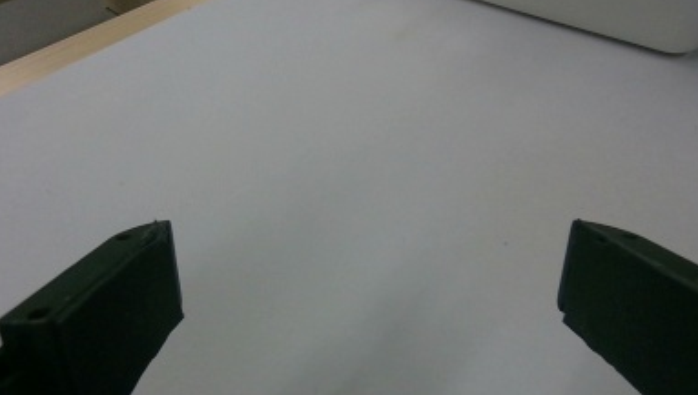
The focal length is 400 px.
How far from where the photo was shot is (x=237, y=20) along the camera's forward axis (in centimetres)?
36.5

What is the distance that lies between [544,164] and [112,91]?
309mm

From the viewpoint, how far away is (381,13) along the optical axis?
0.367 meters

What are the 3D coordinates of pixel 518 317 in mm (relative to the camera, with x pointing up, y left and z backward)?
(-55, -77, -180)

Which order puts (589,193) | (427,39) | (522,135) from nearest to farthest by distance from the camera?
(589,193)
(522,135)
(427,39)

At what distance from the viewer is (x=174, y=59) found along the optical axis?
0.324m

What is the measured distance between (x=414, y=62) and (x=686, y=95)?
18.5 cm

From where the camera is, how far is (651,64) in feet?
0.981

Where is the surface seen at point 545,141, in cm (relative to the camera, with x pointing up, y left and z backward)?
(3.6, -12.4, -25.4)

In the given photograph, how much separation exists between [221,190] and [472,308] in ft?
0.497

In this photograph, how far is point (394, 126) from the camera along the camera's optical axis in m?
0.266

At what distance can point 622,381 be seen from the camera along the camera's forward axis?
0.531 feet

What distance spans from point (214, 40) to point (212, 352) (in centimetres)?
27.2

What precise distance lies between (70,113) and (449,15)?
320 mm

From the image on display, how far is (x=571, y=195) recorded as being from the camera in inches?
8.85

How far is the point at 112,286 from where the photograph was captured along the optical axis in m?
0.067

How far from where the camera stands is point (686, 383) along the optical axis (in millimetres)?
67

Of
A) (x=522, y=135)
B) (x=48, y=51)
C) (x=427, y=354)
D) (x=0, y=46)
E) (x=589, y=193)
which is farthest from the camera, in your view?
(x=0, y=46)

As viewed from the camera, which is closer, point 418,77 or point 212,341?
point 212,341

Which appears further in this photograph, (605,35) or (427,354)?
(605,35)

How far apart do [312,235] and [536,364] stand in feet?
0.390

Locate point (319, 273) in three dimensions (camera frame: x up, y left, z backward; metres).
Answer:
(-0.038, 0.015, -0.195)

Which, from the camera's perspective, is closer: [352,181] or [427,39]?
[352,181]
